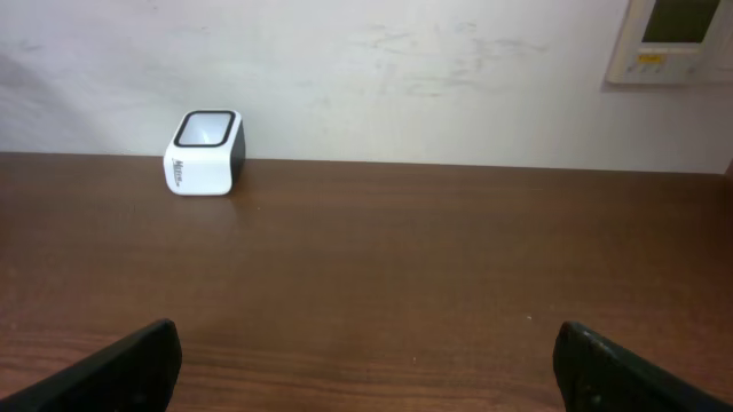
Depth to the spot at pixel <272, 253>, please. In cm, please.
~41.0 cm
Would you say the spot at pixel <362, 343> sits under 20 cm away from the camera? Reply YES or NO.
NO
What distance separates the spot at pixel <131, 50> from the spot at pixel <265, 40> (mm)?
~210 mm
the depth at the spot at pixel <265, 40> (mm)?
~544 mm
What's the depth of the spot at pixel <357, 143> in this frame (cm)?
~61.6 cm
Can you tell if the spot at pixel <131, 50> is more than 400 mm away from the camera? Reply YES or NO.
YES
